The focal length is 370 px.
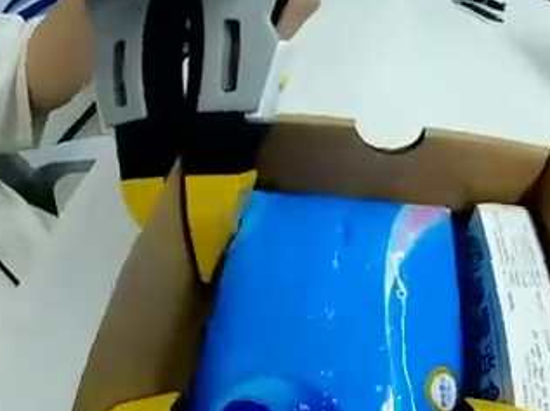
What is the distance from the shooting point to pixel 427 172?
146 millimetres

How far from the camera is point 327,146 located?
0.149 m

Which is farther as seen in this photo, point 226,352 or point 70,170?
point 70,170

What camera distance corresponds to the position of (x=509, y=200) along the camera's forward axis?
5.72 inches

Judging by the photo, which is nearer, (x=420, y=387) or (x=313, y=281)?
(x=420, y=387)

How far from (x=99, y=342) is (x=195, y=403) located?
1.40 inches

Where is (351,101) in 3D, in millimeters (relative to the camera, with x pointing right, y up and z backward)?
(70, 99, -329)

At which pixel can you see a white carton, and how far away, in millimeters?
(523,319), 103 millimeters

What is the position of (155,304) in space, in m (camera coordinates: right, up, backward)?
(-0.041, -0.032, -0.115)

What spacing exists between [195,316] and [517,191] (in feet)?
0.506

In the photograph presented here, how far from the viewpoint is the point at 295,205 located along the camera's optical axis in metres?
0.153

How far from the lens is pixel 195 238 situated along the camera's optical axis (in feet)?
0.448

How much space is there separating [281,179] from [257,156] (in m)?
0.015

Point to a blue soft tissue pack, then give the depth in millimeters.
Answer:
[323, 337], 110 millimeters

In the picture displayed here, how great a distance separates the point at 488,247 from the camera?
128 mm

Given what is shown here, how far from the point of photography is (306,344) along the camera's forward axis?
108 mm

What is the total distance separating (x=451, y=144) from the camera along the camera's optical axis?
13.7cm

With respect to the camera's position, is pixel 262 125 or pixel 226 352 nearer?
pixel 226 352

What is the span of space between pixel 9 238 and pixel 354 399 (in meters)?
0.293

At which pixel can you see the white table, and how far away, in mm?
(419, 42), 456 mm
